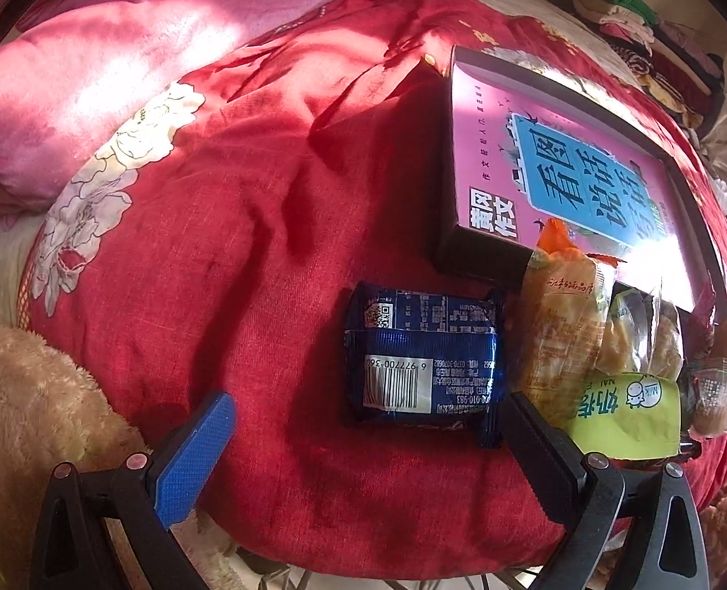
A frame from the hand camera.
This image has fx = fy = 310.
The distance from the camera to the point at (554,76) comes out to 27.8 cm.
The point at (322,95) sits 19.8 cm from the camera.
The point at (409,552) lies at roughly 11.4 cm from the camera.
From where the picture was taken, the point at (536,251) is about 12.3 cm away.
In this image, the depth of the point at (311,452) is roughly 12.3 cm.
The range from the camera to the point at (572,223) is 17.7 cm.
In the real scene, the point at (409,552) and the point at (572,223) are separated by 22.2 cm, point to point.
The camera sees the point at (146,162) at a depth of 17.4 cm.
